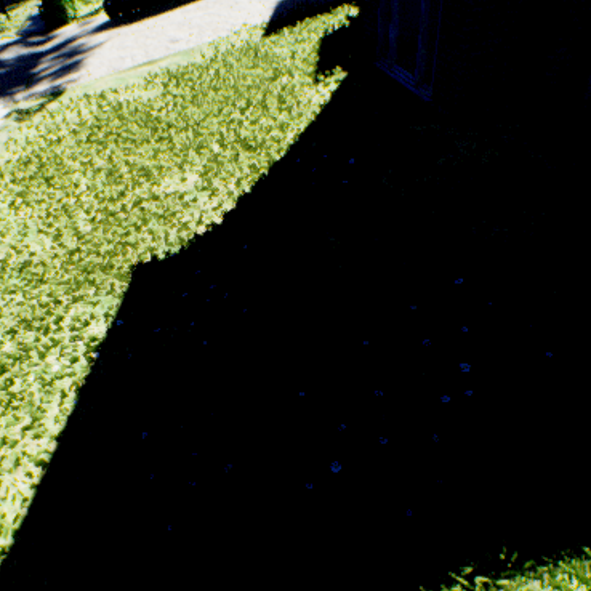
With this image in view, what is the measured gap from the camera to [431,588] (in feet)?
11.9

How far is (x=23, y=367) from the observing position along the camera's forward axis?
6337 mm

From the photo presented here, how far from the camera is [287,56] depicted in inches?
546

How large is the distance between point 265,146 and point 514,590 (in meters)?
8.17

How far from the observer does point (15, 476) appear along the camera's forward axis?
5037mm

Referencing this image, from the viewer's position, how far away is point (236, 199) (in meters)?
8.46

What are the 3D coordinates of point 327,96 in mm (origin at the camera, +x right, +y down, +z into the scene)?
(547, -3983, 10984)

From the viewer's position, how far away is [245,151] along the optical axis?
9810mm

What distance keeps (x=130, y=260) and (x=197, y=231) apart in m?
1.16

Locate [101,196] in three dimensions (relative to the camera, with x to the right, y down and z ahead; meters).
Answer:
(-3.90, -1.94, 9.96)

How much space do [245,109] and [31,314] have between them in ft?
21.7

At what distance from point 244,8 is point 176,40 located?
2.81 meters

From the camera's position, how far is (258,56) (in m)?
14.4

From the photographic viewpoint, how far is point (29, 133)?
13055 millimetres

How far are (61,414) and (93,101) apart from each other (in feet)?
36.4

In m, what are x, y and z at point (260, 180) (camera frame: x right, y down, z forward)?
(-0.66, -1.91, 8.84)

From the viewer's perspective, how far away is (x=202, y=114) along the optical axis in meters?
11.6

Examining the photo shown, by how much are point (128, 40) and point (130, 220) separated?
41.1ft
